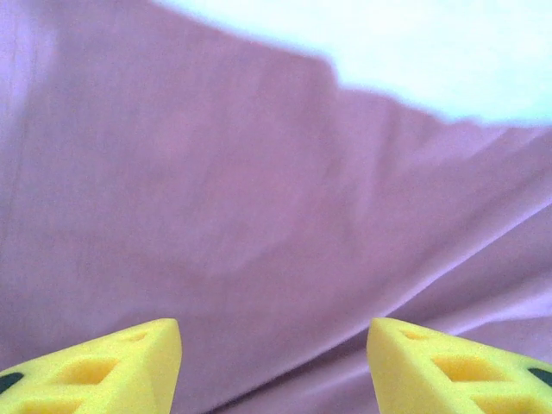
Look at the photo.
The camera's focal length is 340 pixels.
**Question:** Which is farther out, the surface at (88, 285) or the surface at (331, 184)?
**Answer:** surface at (331, 184)

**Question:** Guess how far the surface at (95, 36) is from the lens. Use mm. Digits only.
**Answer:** 138

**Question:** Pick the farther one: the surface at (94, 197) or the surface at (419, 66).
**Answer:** surface at (419, 66)

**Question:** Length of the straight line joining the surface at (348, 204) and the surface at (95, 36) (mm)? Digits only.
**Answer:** 133

